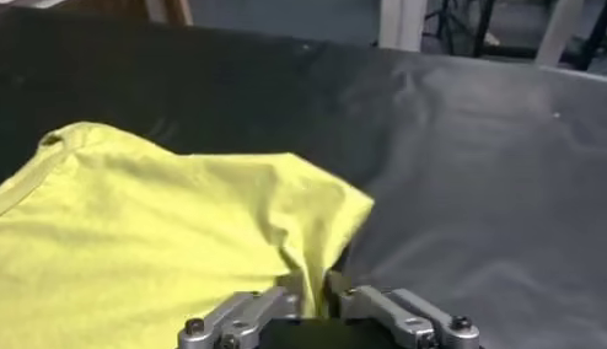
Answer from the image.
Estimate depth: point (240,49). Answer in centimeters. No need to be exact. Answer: 51 cm.
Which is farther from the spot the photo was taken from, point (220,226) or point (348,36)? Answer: Point (348,36).
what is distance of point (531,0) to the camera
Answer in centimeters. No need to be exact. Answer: 275 cm.
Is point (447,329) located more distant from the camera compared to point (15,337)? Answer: No.
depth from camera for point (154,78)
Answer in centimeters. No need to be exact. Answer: 46 cm.
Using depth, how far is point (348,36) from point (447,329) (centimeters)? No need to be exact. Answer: 254 cm.
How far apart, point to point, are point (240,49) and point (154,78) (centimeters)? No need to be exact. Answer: 11 cm.
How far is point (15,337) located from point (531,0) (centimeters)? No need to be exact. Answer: 328 cm.
